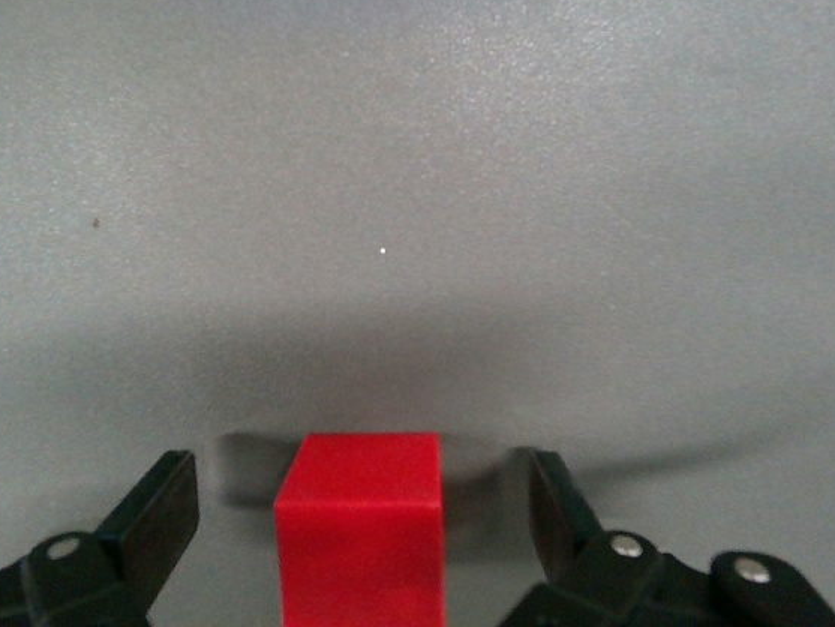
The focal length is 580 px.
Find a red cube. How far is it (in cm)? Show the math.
Pixel: (360, 495)
Edge pixels: (276, 530), (441, 530)
Span in pixels = 441 − 276 = 165 px
True span ≈ 3.3 cm
Depth = focal length × true span ÷ span in pixels = 580 × 3.3 ÷ 165 = 11.6 cm
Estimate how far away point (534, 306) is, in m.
0.147
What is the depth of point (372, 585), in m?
0.118
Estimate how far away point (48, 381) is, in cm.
15.2
